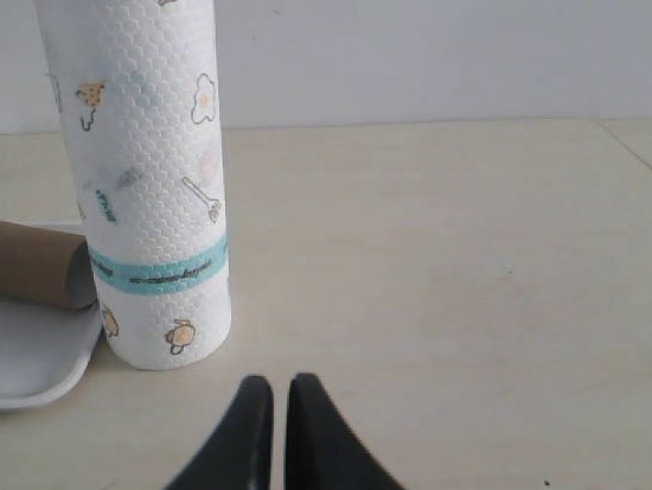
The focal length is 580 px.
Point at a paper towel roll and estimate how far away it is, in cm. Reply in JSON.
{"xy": [133, 62], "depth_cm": 26.4}
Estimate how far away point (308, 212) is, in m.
0.53
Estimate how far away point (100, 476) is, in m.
0.31
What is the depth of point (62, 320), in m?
0.41
